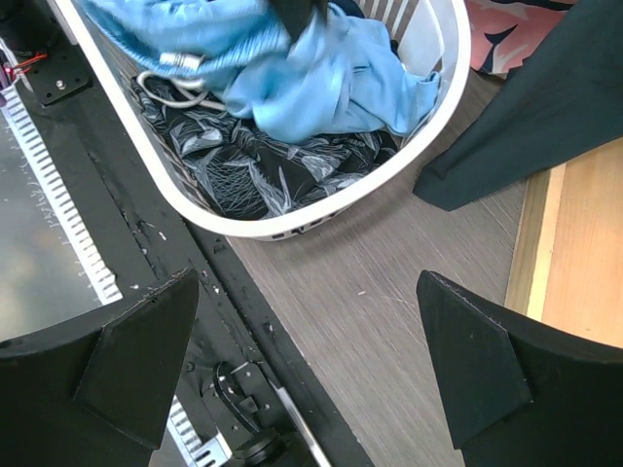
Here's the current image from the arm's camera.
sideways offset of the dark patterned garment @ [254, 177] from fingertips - 5.2 centimetres to the left
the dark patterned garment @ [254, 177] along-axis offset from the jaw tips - 18.5 centimetres
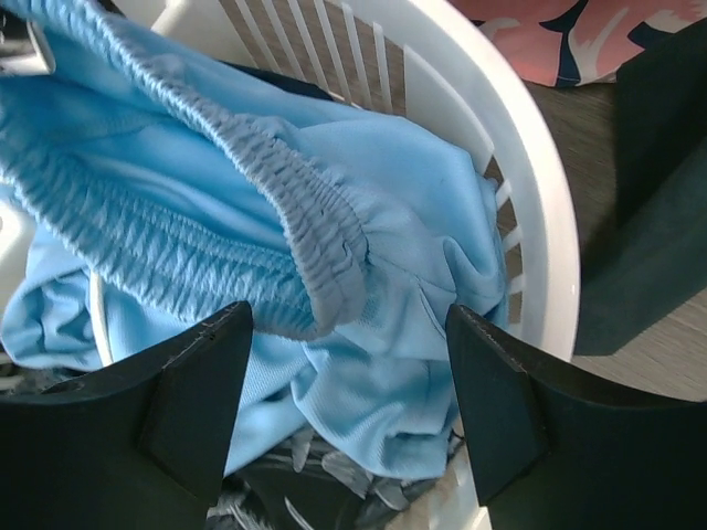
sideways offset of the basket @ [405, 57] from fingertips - 2.9 centimetres to the right
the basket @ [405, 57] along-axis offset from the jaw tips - 14.4 centimetres
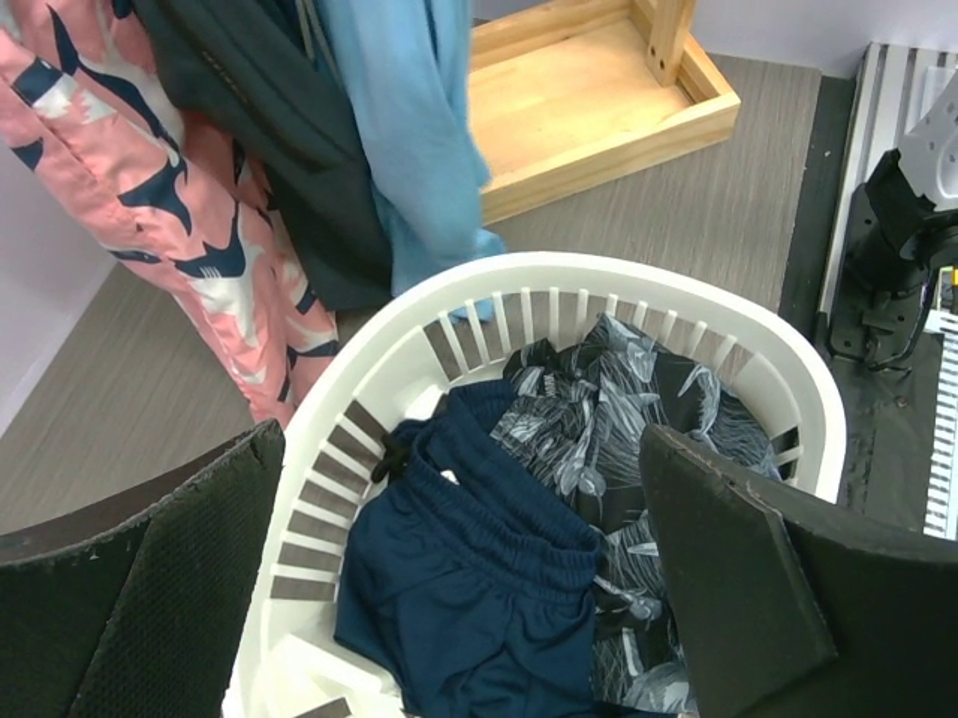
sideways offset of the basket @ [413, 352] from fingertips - 4.6 centimetres to the left
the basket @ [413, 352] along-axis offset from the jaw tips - 21.8 centimetres
